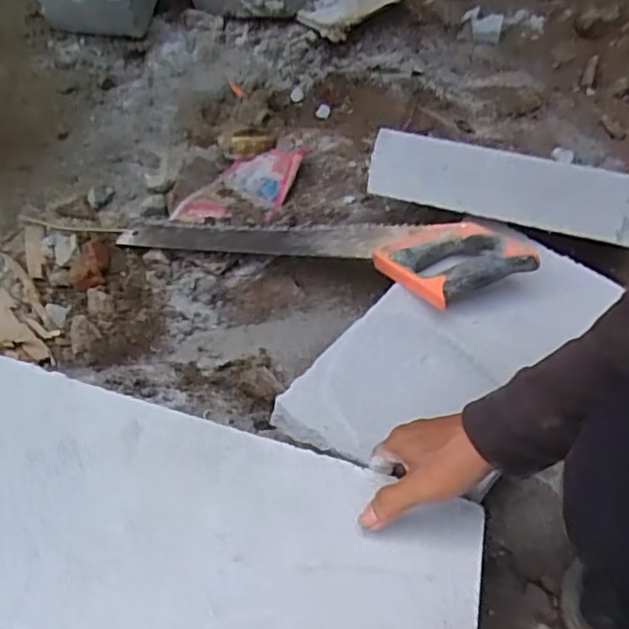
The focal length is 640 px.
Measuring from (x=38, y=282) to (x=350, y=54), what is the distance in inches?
25.99

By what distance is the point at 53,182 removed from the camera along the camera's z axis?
990 millimetres

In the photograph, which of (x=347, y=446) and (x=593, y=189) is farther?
(x=593, y=189)

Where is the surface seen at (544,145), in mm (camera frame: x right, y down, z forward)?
(361, -266, 1007)

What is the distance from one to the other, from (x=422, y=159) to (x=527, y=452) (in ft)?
1.310

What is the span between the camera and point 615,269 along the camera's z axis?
833 millimetres

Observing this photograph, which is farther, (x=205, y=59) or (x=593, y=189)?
(x=205, y=59)

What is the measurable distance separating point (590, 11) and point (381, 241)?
0.837m

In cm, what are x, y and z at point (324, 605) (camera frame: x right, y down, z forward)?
(0.7, 20.1, 44.3)

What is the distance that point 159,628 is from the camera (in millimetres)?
416

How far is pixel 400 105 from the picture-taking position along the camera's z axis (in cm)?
104.7

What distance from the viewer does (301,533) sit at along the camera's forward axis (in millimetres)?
477

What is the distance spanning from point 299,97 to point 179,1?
431 mm

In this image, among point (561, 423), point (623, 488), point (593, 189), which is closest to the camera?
point (623, 488)

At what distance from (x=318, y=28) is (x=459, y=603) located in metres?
0.994

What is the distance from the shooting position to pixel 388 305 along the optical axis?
683mm

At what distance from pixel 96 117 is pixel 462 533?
93.1 centimetres

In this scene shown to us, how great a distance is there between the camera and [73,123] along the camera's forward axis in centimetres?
109.3

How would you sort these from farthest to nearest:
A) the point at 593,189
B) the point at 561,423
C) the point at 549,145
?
the point at 549,145, the point at 593,189, the point at 561,423

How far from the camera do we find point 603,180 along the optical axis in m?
0.703

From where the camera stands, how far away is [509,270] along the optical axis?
25.75 inches

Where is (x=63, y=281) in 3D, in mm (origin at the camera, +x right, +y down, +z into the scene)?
(-328, -43, 836)

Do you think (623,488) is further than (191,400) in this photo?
No
